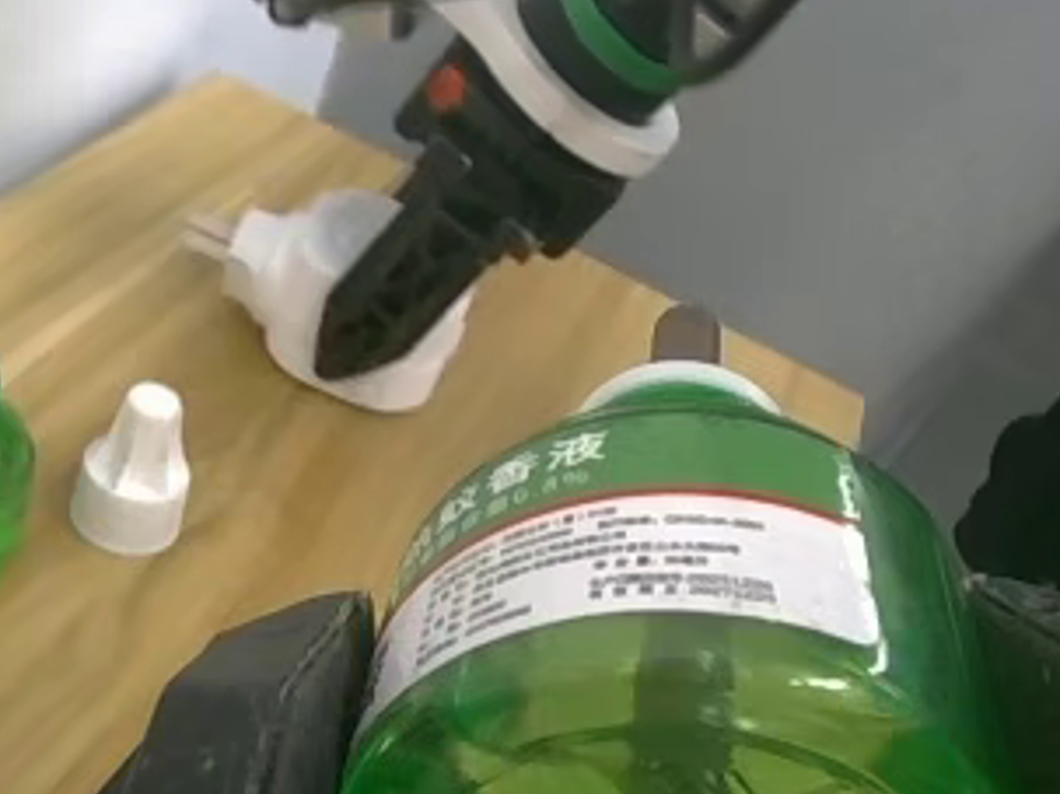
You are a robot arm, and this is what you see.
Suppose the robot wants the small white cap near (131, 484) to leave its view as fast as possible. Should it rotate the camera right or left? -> right
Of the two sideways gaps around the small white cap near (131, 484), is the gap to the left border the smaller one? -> yes
